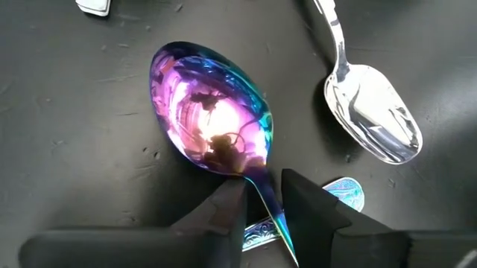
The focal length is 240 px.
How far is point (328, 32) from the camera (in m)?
0.13
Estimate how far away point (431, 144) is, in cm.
14.3
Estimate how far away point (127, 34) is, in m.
0.10
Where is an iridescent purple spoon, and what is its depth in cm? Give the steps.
Pixel: (212, 112)
Edge pixels: (210, 171), (270, 112)
Apparent span = √((270 − 210)² + (171 − 112)²) = 84 px
Actual span ≈ 3.3 cm
Distance = focal length × actual span ÷ apparent span = 240 × 3.3 ÷ 84 = 9.4 cm
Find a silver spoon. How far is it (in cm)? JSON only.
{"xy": [373, 118], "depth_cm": 11.3}
